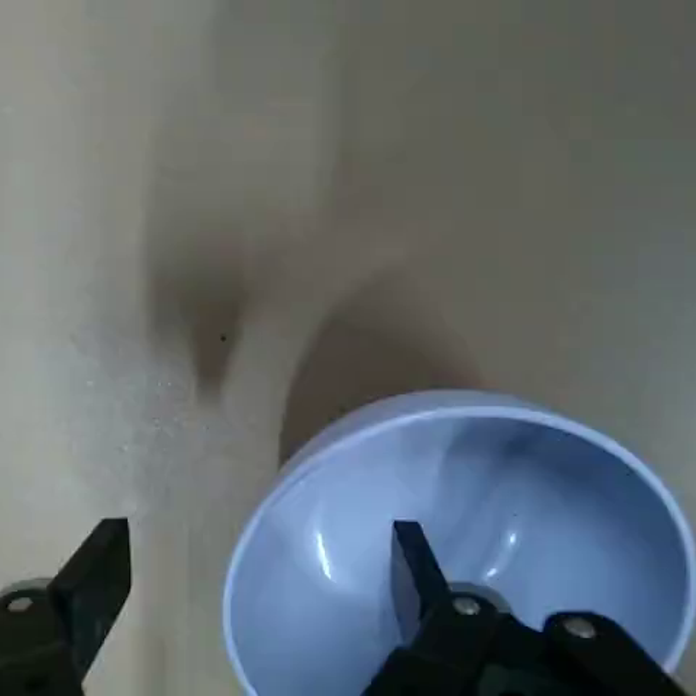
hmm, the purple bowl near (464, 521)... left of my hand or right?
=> right
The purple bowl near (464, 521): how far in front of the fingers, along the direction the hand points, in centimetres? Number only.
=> 5.3
